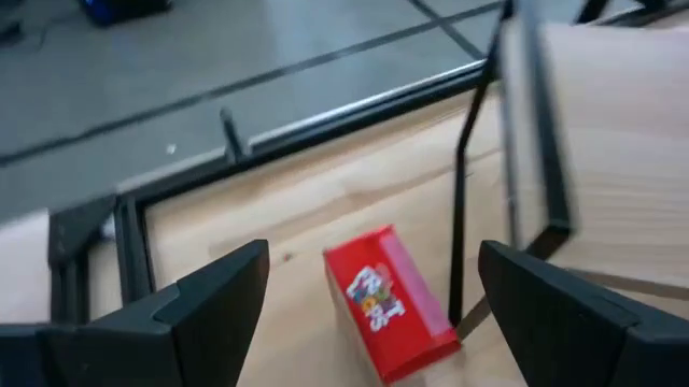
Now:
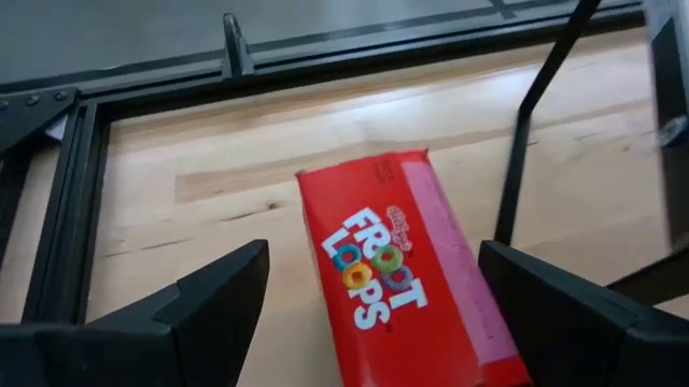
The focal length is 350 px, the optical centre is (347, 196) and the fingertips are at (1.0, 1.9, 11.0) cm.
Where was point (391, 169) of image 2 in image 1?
[375, 242]
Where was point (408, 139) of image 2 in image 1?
[378, 187]
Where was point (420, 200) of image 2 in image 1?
[393, 257]
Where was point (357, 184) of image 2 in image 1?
[359, 253]
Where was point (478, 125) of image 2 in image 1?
[429, 165]
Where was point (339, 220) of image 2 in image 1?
[353, 276]
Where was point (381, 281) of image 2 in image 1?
[380, 304]
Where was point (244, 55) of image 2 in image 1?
[242, 139]
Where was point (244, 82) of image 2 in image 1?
[246, 162]
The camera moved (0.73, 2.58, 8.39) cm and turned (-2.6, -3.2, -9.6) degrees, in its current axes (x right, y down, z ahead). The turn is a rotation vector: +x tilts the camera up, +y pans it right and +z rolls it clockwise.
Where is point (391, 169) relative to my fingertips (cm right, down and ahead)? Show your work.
Match in image 1: (375, 242)
Lens distortion: small
Corrected for the turn = (375, 242) rotated by (2.6, 3.2, 9.6) degrees = (388, 232)
Disparity in y = 232 - 169 = 63 px
Pixels from centre = 232 - 196 = 36 px
Depth = (focal length × move down - pixels from centre × move ahead) / disparity = (350 × 2.58 - 36 × 8.39) / 63 = (903 - 302.04) / 63 = 600.96 / 63 = 9.5 cm
Right of the camera = (x - centre x) × depth / focal length = (391 - 347) × 9.5 / 350 = 1.2 cm
Down from the camera = (y - centre y) × depth / focal length = (169 - 196) × 9.5 / 350 = -0.7 cm
Offset = (right, down, depth) - fingertips = (1.2, -0.7, 9.5) - (1.0, 1.9, 11.0) = (0.2, -2.6, -1.5) cm
Between the fingers? no
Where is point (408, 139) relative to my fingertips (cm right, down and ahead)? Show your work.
Match in image 1: (378, 187)
Lens distortion: small
Corrected for the turn = (378, 187) rotated by (2.6, 3.2, 9.6) degrees = (400, 178)
Disparity in y = 178 - 139 = 39 px
Pixels from centre = 178 - 196 = -18 px
Depth = (focal length × move down - pixels from centre × move ahead) / disparity = (350 × 2.58 - (-18) × 8.39) / 39 = (903 - (-151.02)) / 39 = 1054.02 / 39 = 27.0 cm
Right of the camera = (x - centre x) × depth / focal length = (408 - 347) × 27.0 / 350 = 4.7 cm
Down from the camera = (y - centre y) × depth / focal length = (139 - 196) × 27.0 / 350 = -4.4 cm
Offset = (right, down, depth) - fingertips = (4.7, -4.4, 27.0) - (1.0, 1.9, 11.0) = (3.7, -6.3, 16.0) cm
Between the fingers? no
